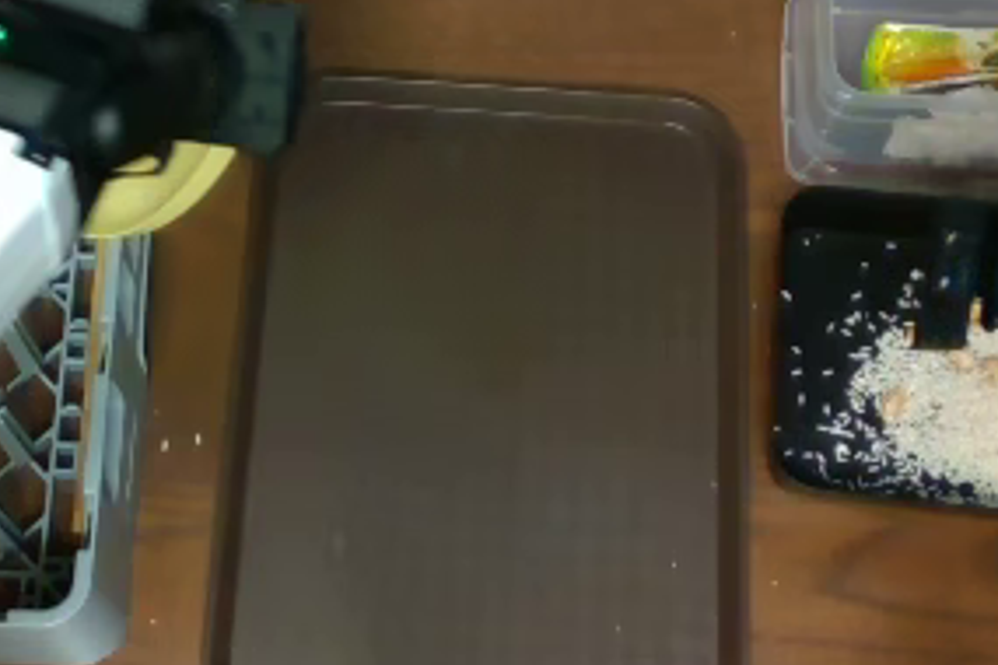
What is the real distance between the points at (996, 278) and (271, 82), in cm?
31.8
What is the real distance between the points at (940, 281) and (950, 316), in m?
0.02
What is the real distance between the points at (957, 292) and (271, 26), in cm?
31.9
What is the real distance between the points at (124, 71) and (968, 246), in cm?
39.0
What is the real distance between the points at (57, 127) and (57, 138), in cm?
0.4
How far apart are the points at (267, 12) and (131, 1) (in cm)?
12.0
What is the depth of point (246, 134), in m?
0.69
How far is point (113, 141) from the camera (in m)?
0.53
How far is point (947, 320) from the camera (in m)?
0.70
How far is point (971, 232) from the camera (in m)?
0.71
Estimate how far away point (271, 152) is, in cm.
68.9
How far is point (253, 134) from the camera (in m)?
0.69
